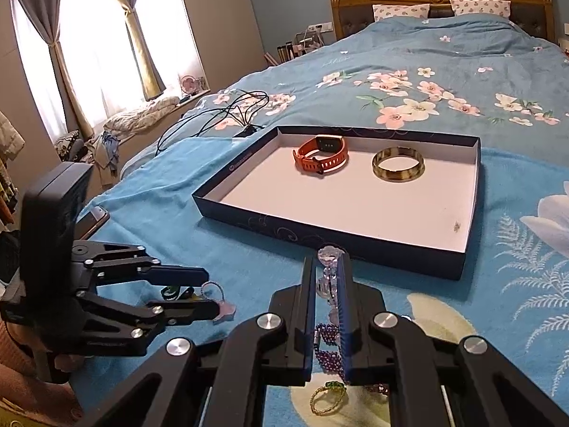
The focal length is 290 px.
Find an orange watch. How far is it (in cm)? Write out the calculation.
Position in the image: (315, 166)
Edge pixels: (296, 165), (345, 142)
Apparent size = √((345 − 296)² + (165 − 142)²) = 54 px
Real size ≈ 7.1 cm
Depth = focal length × real size / apparent size = 290 × 7.1 / 54 = 38.1 cm
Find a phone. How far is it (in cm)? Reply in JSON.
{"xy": [97, 217], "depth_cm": 38.1}
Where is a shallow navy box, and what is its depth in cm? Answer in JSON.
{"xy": [415, 224], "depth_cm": 25.8}
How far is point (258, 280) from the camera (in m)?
0.241
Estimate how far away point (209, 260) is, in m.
0.273
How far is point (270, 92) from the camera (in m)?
1.127
